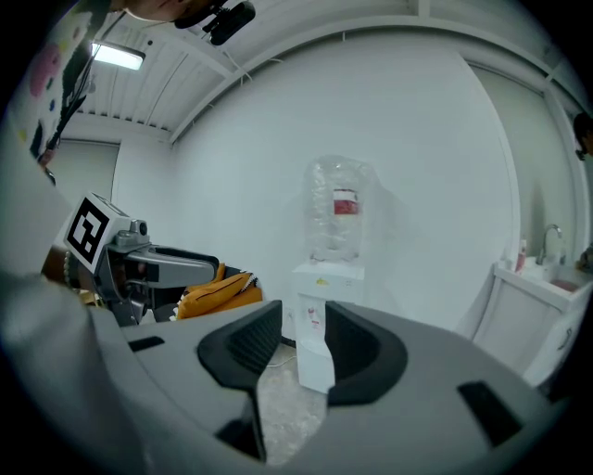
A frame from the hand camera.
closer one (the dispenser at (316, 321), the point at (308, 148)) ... the dispenser at (316, 321)
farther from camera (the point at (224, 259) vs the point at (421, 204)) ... the point at (224, 259)
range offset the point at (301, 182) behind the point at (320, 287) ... 12.5 inches
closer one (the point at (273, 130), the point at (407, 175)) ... the point at (407, 175)
